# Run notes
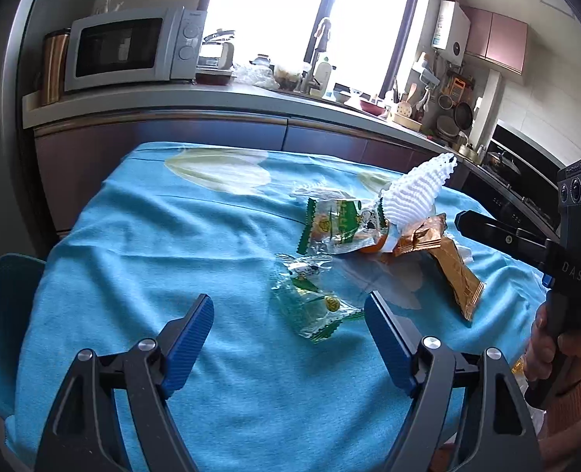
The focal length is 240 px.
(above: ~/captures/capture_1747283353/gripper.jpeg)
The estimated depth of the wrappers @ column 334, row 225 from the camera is 212 mm.
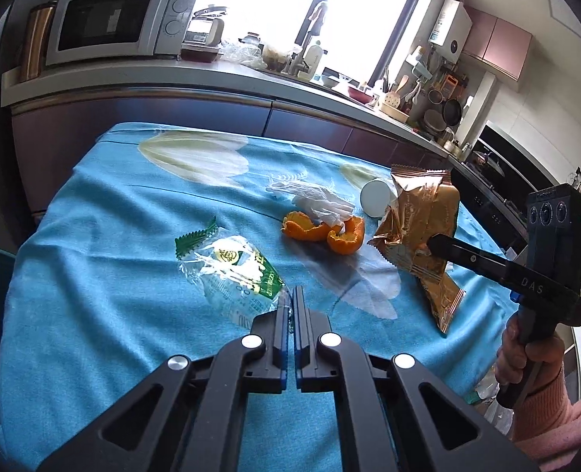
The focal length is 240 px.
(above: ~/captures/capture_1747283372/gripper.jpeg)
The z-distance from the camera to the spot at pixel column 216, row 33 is 612 mm.
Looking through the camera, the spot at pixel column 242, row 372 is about 65 mm away.
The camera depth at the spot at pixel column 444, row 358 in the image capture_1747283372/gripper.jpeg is 179 mm.
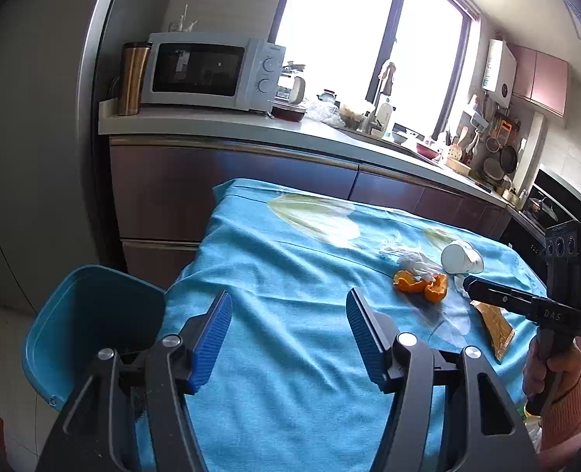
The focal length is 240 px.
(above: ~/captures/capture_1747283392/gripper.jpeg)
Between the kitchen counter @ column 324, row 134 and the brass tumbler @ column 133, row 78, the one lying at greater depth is the kitchen counter.
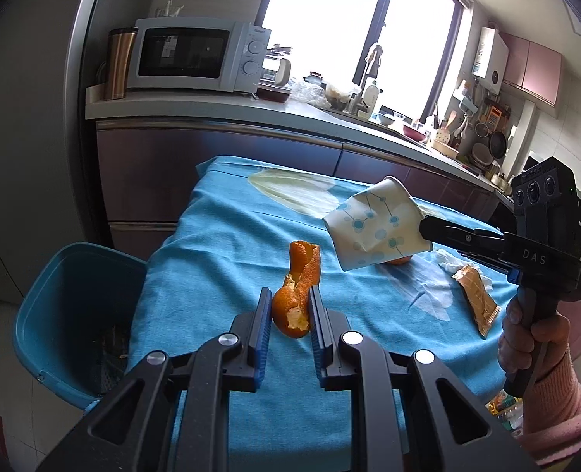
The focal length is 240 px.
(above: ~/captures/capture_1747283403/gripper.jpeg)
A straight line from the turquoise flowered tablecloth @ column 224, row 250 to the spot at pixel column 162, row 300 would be 86 mm long.
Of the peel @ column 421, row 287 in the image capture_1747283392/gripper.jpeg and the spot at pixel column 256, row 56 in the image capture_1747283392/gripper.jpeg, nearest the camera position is the peel @ column 421, row 287 in the image capture_1747283392/gripper.jpeg.
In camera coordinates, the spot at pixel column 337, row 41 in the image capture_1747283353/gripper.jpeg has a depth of 1083 mm.
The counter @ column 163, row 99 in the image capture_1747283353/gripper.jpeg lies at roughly 423 mm from the camera.
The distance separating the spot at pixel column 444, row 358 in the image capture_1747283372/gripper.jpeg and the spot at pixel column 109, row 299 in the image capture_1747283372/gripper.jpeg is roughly 291 mm.
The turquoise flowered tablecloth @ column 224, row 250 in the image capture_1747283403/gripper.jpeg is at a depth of 242 mm.
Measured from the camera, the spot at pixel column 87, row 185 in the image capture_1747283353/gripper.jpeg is 440 mm away.
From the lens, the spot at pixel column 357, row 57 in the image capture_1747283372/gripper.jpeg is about 1228 mm away.
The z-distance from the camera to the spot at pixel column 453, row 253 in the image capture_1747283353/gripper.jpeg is 247 mm.
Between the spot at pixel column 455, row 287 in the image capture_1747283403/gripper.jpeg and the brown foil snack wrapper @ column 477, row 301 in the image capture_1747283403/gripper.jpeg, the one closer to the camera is the brown foil snack wrapper @ column 477, row 301 in the image capture_1747283403/gripper.jpeg.
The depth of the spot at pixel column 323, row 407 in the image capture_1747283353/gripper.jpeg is 115 mm.
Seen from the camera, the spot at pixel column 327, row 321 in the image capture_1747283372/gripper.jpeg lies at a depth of 95 mm.
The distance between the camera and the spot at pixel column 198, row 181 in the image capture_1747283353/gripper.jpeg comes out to 278 mm.
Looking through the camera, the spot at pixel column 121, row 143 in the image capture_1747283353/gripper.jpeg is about 433 mm away.
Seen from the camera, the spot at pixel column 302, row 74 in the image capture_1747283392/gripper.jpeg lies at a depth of 888 mm.
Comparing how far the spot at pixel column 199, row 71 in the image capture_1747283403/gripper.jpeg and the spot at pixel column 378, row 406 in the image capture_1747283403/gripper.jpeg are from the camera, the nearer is the spot at pixel column 378, row 406 in the image capture_1747283403/gripper.jpeg.
